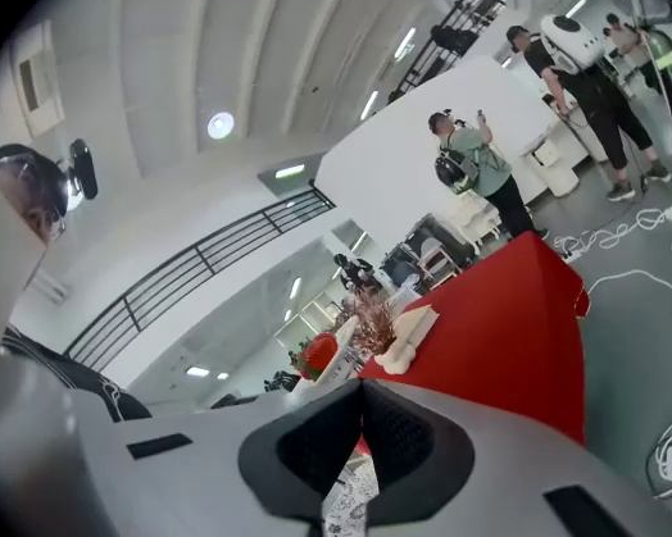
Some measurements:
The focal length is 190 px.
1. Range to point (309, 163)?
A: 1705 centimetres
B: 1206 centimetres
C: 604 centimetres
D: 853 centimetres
C
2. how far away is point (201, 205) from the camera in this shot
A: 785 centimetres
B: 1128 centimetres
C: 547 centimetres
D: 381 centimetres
D
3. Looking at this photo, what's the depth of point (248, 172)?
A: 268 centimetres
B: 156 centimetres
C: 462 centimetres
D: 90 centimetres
C
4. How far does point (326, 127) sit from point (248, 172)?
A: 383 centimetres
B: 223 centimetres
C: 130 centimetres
A
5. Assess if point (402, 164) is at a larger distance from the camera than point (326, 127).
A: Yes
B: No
B
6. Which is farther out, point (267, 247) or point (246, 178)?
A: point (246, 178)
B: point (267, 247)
A
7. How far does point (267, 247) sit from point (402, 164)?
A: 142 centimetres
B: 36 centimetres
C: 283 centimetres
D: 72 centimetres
C
